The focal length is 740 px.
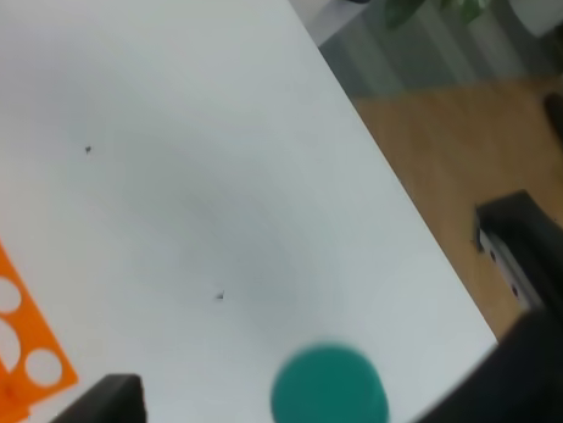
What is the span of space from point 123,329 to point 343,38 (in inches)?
70.58

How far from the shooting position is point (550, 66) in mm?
3122

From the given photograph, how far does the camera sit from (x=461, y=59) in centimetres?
256.1

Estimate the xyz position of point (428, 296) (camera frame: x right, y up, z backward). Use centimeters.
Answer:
(11.7, -6.8, -58.2)

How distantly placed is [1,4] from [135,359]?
9.03 inches

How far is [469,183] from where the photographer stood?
215.9cm

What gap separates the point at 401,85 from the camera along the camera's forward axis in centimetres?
217.3

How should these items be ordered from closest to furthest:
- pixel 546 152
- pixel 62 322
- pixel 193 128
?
pixel 62 322, pixel 193 128, pixel 546 152

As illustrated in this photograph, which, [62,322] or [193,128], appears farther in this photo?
[193,128]

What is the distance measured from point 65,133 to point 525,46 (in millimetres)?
2910

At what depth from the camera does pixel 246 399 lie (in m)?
0.417

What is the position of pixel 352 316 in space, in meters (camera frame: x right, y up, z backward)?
(0.050, -0.073, -0.512)

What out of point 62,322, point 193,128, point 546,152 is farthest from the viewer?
point 546,152

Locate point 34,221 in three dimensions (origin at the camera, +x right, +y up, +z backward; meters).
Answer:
(-0.126, -0.005, -0.389)

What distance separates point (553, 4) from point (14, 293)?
2.980 meters

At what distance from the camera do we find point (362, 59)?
209.5 cm

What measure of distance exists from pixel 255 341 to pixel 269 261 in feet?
0.209

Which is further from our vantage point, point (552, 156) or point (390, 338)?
point (552, 156)

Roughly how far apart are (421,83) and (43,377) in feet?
6.722

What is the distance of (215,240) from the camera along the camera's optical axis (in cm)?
46.5

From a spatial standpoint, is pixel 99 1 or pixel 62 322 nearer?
pixel 62 322

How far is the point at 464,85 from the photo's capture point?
247.4 cm

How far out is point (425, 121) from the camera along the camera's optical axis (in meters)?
2.166
